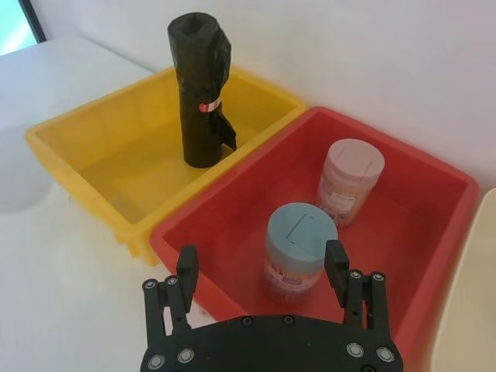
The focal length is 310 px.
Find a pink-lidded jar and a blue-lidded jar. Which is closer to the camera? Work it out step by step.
Pink-lidded jar: at (351, 178), depth: about 25.9 cm
Blue-lidded jar: at (301, 248), depth: about 20.5 cm
Compare the depths: 20.5 < 25.9
Closer: blue-lidded jar
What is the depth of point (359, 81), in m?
0.323
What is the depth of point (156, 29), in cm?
46.7
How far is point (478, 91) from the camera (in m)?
0.259
